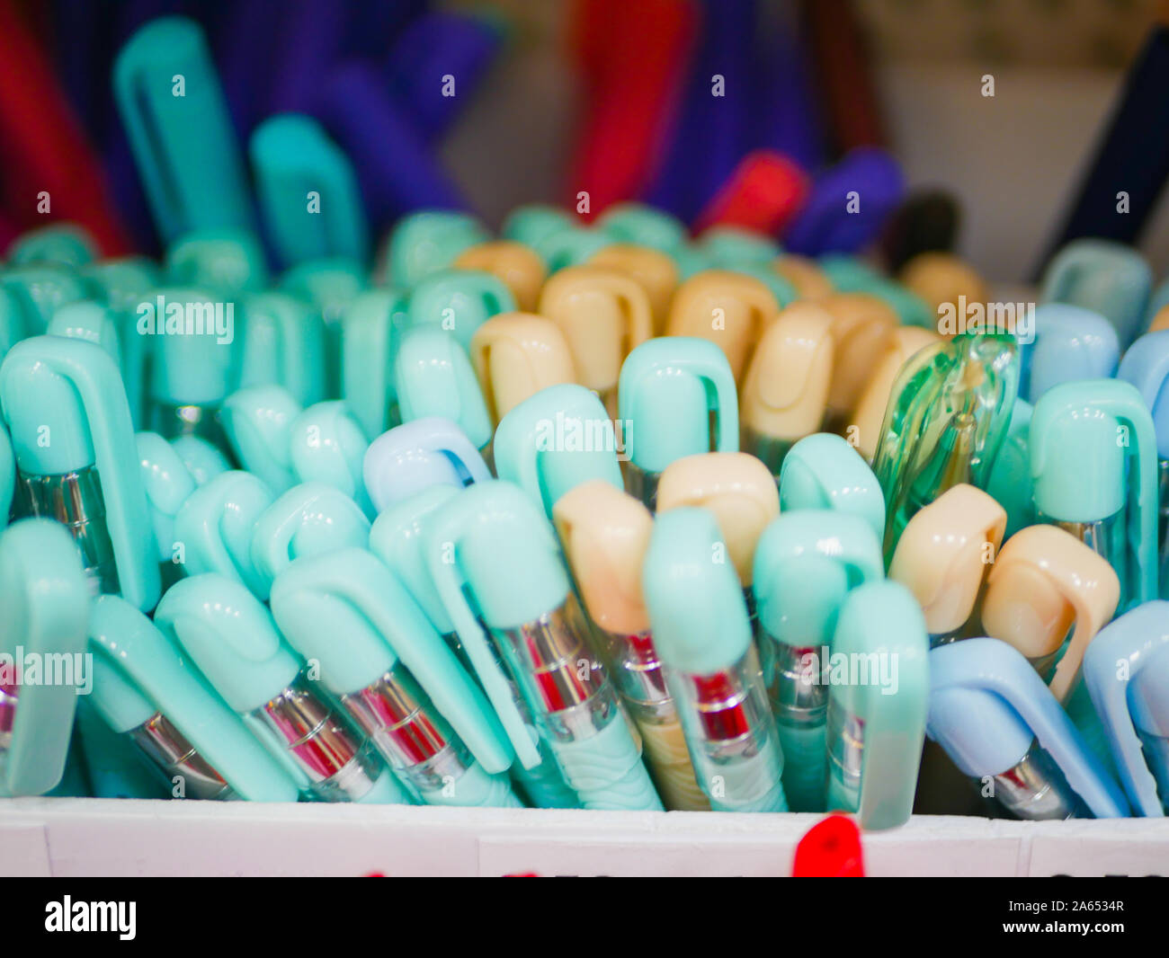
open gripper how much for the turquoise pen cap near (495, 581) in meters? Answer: 0.015 m or so.
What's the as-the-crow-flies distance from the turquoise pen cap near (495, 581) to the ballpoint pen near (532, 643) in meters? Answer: It comes to 0.010 m.
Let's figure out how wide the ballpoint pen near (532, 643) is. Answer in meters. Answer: 0.013 m wide.
